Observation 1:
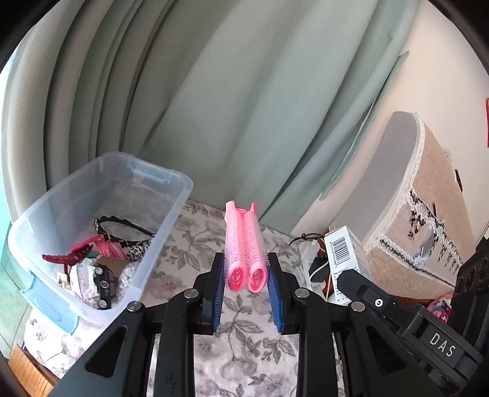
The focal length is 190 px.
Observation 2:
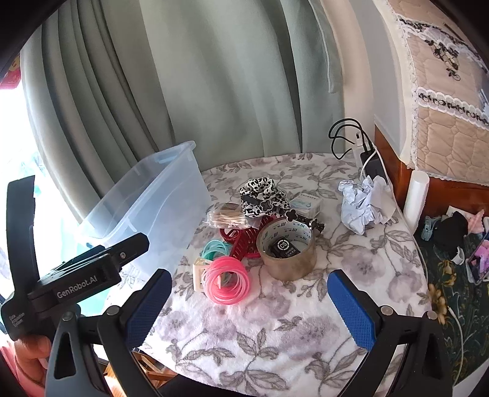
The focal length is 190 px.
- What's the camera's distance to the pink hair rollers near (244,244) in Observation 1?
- 12.2 centimetres.
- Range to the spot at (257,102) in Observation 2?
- 41.4 centimetres.
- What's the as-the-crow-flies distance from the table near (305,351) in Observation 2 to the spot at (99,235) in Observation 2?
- 47.4 centimetres.
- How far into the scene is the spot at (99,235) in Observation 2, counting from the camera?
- 34.3 centimetres.
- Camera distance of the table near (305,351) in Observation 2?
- 18.0 centimetres.
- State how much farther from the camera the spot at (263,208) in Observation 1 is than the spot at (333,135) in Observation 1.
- 12.9 centimetres.
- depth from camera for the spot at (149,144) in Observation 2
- 54.7 centimetres.
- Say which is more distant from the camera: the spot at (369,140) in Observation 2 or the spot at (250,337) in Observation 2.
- The spot at (369,140) in Observation 2.
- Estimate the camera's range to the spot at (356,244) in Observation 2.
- 26.9 centimetres.
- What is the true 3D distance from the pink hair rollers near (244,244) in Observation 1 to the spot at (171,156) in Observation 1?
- 36.3 centimetres.
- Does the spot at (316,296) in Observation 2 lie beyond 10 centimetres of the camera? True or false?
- True.
